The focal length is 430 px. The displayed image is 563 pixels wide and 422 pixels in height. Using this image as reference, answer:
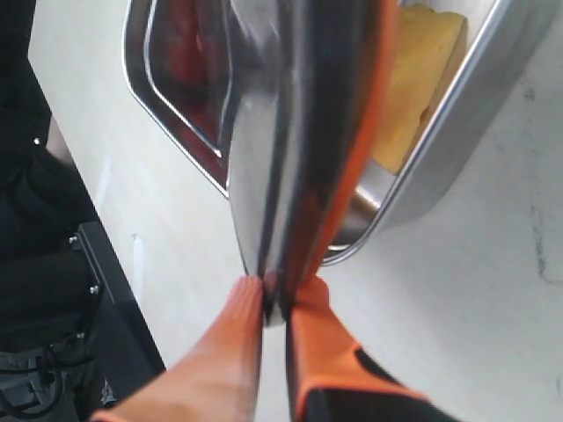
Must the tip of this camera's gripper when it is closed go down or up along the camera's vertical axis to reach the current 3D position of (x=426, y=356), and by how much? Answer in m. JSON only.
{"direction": "down", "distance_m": 0.041}

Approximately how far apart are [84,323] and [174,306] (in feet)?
0.49

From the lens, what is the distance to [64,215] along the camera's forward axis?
717 mm

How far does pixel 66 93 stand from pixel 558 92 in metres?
0.57

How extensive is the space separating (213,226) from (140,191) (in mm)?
125

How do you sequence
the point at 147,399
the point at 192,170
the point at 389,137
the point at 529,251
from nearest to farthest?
the point at 147,399 < the point at 529,251 < the point at 389,137 < the point at 192,170

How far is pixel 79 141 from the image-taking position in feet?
1.75

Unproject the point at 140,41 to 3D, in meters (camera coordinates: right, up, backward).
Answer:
(-0.088, 0.095, -0.275)

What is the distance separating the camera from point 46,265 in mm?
431

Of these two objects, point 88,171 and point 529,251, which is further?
point 88,171

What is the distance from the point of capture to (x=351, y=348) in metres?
0.08

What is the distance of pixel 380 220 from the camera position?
0.14m

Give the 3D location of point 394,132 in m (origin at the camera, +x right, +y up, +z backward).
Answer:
(0.048, 0.025, -0.182)

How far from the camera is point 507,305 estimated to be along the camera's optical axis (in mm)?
168

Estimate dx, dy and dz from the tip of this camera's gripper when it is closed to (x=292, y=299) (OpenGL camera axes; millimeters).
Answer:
(3, 7, 21)

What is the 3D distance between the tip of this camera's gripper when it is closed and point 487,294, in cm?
9.8

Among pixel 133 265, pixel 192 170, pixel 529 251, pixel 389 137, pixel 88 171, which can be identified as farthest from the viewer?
pixel 88 171

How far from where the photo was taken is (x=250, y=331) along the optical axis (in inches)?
3.37

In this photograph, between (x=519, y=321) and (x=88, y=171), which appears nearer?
(x=519, y=321)

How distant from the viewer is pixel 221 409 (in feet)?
0.20

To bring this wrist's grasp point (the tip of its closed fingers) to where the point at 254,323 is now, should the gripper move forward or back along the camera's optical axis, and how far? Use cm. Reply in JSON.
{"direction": "back", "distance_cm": 3.1}

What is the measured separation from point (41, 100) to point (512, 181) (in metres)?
0.77

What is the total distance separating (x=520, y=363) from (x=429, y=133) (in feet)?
0.34

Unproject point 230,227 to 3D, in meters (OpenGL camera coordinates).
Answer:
(-0.034, -0.024, -0.302)

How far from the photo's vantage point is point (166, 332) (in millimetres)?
377

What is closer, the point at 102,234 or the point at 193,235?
the point at 193,235

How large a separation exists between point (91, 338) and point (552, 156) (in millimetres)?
456
